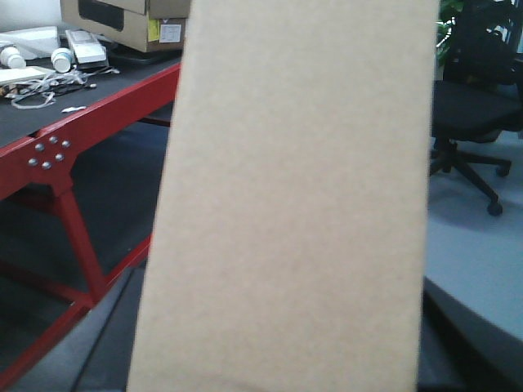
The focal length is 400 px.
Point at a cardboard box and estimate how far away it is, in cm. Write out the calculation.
Location: (302, 188)
Edges: (161, 188), (427, 204)
Size in the image = √((427 - 161)² + (204 - 188)²) = 266 px
True size ≈ 5.0 cm
Distance = focal length × true size / size in the image = 400 × 5.0 / 266 = 7.5 cm
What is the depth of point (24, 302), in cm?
146.9
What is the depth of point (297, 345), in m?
0.072
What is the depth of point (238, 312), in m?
0.073
